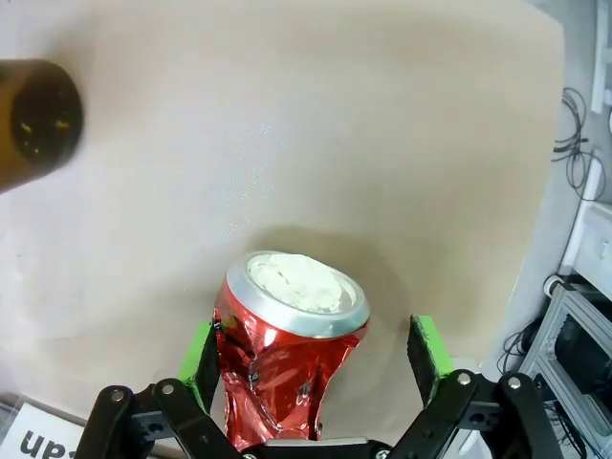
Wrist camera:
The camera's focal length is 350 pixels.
The red can at 288,335 has a depth from the camera of 11.3 cm.
The spot at 446,334 has a depth from the camera of 15.9 cm.
The spot at 164,91 has a depth from the camera of 12.1 cm.
The spot at 59,113 has a depth from the camera of 10.9 cm.
The spot at 49,381 has a depth from the camera of 19.1 cm.
The spot at 447,379 has a depth from the camera of 9.4 cm.
The picture puts the spot at 242,45 at a depth of 11.4 cm.
The range from the camera to the spot at 556,383 is 93.7 cm.
